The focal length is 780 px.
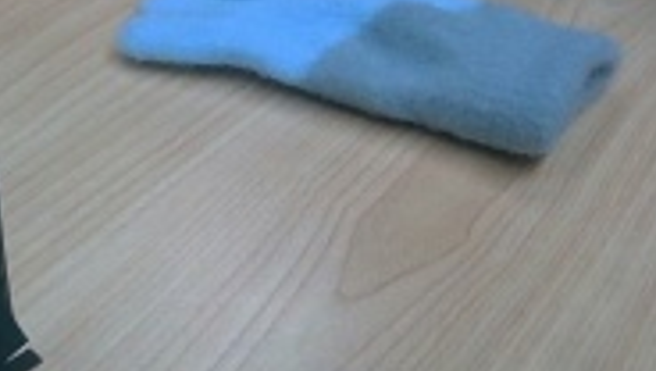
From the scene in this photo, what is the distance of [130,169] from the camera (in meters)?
0.186

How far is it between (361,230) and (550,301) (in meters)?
0.043

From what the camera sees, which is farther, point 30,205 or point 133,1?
point 133,1

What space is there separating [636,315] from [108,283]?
4.32 inches

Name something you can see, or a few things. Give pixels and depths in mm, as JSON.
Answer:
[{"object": "matching blue glove", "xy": [369, 48], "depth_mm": 207}]

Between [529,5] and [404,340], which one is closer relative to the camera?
[404,340]

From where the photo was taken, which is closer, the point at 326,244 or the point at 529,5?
the point at 326,244

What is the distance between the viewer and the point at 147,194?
0.592ft

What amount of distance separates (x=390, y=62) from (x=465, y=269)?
0.205 feet

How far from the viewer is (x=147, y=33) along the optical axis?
0.711ft

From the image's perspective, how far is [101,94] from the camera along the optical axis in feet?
0.683

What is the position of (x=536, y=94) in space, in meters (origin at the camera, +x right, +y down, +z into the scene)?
(0.051, -0.022, 0.189)

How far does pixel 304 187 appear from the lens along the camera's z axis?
7.30 inches

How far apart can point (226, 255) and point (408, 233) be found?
0.041 m

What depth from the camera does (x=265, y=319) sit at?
15.6 cm

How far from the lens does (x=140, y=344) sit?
149mm

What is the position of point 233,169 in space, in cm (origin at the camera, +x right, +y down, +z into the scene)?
(-2.3, -0.4, 18.8)

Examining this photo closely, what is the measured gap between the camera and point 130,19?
22.5 cm
